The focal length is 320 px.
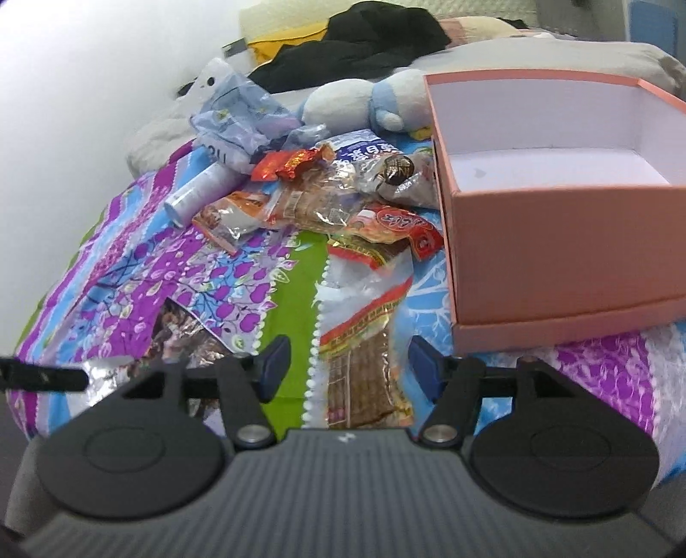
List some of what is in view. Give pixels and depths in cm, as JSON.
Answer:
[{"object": "plush toy", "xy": [356, 103], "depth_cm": 43.1}, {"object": "snack packets", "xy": [371, 236], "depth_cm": 28.0}, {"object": "pink box", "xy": [557, 240], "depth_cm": 12.5}]

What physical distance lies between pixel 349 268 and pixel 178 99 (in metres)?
1.917

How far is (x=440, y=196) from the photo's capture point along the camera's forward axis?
11.05 inches

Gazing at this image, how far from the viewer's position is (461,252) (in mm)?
143

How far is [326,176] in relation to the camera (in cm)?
36.6

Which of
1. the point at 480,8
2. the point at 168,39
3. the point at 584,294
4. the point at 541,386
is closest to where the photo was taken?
the point at 541,386

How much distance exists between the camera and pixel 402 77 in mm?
412

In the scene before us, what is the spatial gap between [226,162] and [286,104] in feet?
0.930

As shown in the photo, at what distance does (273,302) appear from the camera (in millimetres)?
269

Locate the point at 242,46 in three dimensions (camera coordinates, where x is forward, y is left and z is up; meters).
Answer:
(1.632, 0.694, 1.438)

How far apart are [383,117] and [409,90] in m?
0.057

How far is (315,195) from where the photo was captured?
0.352 meters

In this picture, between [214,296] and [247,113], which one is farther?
[247,113]

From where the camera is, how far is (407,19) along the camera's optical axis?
2.260ft

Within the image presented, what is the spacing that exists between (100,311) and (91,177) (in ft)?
3.584

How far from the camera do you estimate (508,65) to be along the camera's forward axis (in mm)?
513

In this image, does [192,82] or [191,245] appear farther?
[192,82]

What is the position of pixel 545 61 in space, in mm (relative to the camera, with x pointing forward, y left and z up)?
(502, -445, 463)
